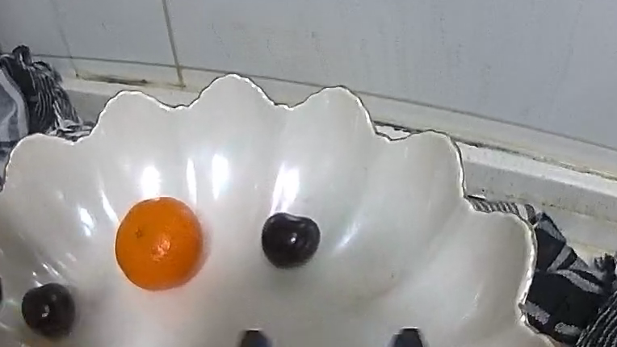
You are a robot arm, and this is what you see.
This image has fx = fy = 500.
the wrinkled black fruit at (289,239) width (real) ... 3 cm
the orange fruit at (159,235) ↔ the wrinkled black fruit at (289,239) distance ... 6 cm
